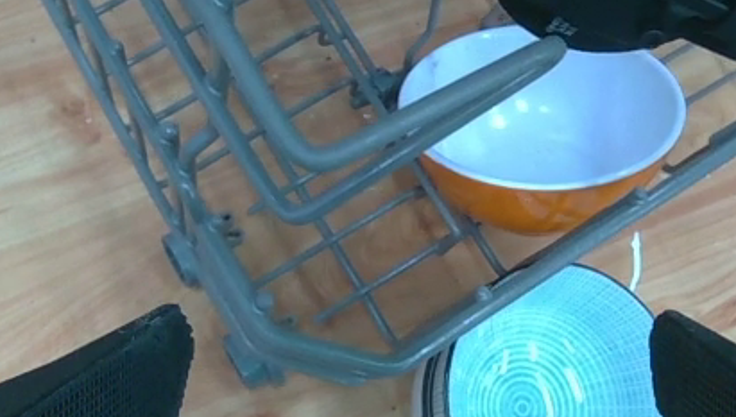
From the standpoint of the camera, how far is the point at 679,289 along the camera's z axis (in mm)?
401

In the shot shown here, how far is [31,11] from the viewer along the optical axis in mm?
391

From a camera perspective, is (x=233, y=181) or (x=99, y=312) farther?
(x=233, y=181)

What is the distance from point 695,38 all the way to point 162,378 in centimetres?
12.4

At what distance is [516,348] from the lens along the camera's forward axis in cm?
31.7

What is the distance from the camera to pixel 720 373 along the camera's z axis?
10.9cm

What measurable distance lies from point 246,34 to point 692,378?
32.8cm

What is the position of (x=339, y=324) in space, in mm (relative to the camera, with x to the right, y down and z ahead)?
(-13, 55, 367)

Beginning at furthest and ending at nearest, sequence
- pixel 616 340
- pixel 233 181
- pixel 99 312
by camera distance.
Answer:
pixel 233 181 > pixel 99 312 > pixel 616 340

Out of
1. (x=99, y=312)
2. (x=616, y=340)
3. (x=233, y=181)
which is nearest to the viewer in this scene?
(x=616, y=340)

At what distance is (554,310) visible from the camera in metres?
0.321

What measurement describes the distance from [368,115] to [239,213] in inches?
3.32

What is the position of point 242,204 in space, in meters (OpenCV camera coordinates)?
(-0.060, -0.002, 0.377)

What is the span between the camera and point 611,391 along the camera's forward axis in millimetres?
311

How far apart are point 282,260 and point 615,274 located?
17.2 cm

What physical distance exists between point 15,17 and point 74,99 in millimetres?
52

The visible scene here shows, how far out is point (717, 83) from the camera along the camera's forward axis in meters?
0.440

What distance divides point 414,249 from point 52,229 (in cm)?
16.8

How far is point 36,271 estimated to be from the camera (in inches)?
13.88

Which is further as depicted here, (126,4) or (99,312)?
(126,4)

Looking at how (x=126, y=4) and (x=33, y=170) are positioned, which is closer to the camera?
(x=33, y=170)

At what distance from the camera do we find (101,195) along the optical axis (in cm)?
36.8

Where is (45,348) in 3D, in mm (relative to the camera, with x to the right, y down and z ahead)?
(-139, 61, 343)
